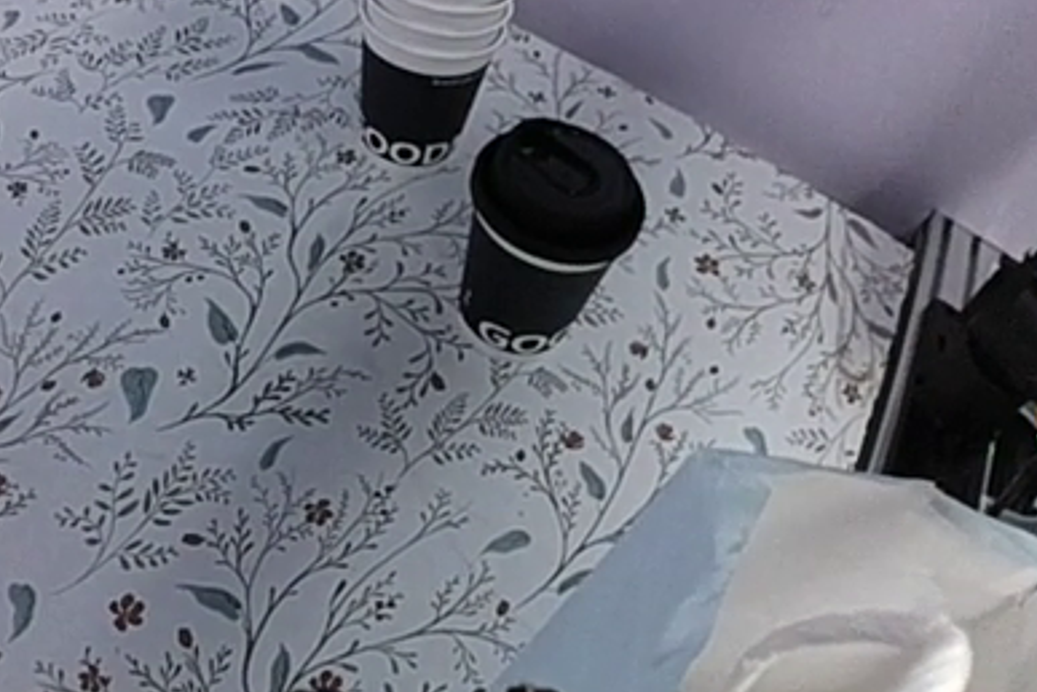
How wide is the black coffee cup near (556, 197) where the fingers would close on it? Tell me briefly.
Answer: Around 3.0 inches across.
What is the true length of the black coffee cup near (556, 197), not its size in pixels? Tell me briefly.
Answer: Probably 4.7 inches.
